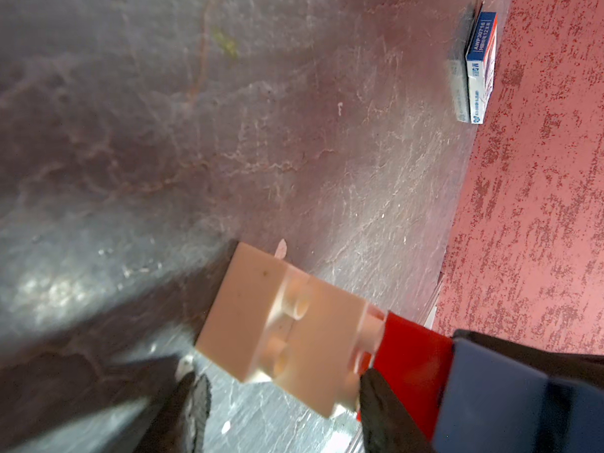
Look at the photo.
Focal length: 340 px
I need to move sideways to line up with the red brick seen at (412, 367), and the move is 3.6 centimeters to the right.
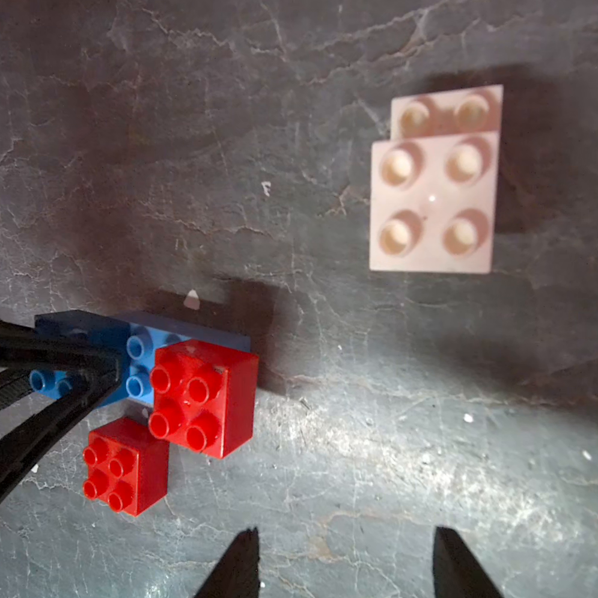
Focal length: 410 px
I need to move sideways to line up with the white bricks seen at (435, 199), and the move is 2.3 centimeters to the right.
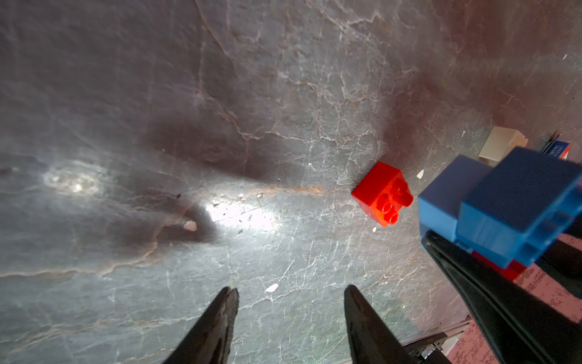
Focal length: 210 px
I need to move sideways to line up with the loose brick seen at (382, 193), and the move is 6.3 centimeters to the right.
